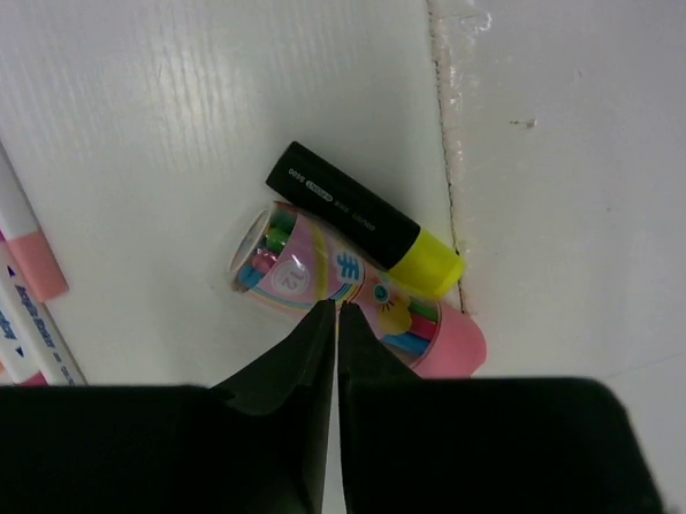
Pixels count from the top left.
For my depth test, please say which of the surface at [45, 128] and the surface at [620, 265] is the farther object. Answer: the surface at [620, 265]
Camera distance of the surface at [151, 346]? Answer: 22.6 cm
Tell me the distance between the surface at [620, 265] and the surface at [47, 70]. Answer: 29.5 cm
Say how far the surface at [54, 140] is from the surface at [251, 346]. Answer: 12.8 cm
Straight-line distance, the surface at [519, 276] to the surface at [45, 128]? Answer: 23.5 cm
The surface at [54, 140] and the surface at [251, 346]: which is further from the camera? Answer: the surface at [251, 346]
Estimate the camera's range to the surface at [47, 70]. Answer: 18.4 cm
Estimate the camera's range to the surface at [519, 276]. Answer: 24.1 cm
